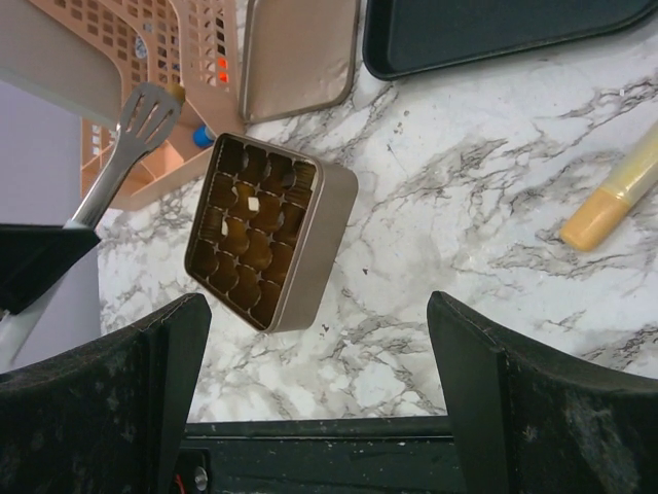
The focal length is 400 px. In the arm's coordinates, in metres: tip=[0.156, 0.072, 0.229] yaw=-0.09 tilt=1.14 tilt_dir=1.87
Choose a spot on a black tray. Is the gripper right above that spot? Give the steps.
Black tray: at (414, 36)
Where the gripper would land: (506, 300)
Gap right in the image ≈ -0.064 m
Gap up in the image ≈ 0.249 m
Image right, in the arm's axes = (cos(yaw), sin(yaw)) = (cos(-0.09), sin(-0.09)) = (0.996, -0.090)
Image up, in the arm's axes = (-sin(yaw), cos(yaw)) = (0.090, 0.996)
Move = gap right × image right + gap up × image up = -0.064 × (0.996, -0.090) + 0.249 × (0.090, 0.996) = (-0.041, 0.254) m
Goal = tip + move = (0.156, 0.072) + (-0.041, 0.254) = (0.115, 0.326) m
Distance to move = √((-0.041)² + 0.254²) = 0.257 m
Lined up (within 0.02 m)? 0.257 ≥ 0.02, so no
